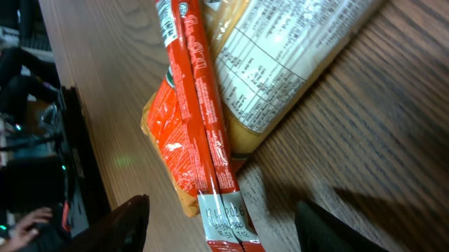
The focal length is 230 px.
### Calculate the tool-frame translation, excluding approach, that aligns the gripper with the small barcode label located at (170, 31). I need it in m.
Left 0.028 m and up 0.067 m.

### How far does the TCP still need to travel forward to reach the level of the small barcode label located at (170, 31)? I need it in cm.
~6.0 cm.

